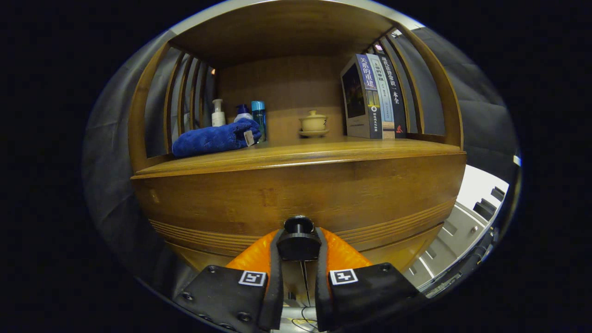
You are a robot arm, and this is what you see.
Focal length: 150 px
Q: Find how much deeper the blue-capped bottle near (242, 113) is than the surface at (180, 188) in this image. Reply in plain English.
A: Measured from the camera, the blue-capped bottle near (242, 113) sits behind the surface at (180, 188) by 278 millimetres.
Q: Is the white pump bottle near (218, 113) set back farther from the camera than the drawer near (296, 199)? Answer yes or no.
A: Yes
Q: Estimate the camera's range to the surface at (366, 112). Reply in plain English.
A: The range from the camera to the surface at (366, 112) is 282 millimetres.
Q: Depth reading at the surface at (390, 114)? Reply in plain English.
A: The range from the camera to the surface at (390, 114) is 272 millimetres.
